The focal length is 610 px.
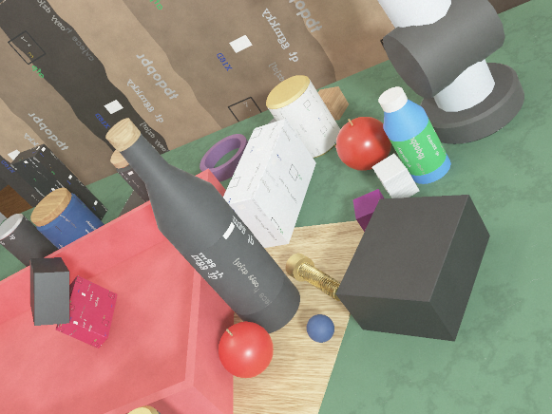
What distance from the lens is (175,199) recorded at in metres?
0.620

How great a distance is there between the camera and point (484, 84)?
768 mm

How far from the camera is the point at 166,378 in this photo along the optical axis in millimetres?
765

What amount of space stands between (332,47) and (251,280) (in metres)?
0.631

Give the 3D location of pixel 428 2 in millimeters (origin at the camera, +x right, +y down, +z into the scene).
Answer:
(173, -234, 713)

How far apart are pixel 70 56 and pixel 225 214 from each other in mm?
796

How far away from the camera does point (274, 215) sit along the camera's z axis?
2.669ft

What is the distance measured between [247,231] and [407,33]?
297mm

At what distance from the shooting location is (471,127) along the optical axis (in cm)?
76.7

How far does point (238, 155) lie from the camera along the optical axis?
1037 mm

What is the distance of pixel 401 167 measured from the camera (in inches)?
29.79

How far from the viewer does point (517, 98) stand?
768 mm

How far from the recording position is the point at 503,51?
88.7 cm

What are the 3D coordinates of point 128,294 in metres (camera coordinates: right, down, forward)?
(-0.230, 0.138, 0.948)

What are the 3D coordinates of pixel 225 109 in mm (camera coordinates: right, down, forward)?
(-108, -208, 1305)

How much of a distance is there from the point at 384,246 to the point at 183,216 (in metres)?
0.208
